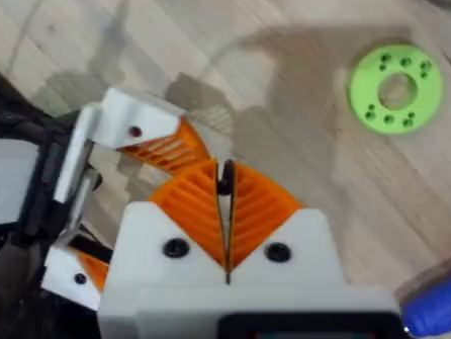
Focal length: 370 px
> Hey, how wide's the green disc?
about 3.5 inches
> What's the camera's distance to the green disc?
about 14.2 inches
